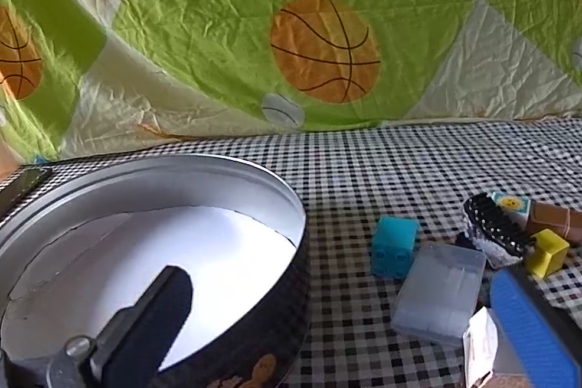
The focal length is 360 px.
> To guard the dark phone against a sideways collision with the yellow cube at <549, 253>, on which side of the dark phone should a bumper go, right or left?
right
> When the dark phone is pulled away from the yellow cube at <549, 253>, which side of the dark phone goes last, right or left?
right
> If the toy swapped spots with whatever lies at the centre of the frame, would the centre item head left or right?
right
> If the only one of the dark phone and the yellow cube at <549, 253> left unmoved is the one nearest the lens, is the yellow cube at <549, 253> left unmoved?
yes
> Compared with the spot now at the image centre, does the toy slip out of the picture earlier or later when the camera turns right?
later
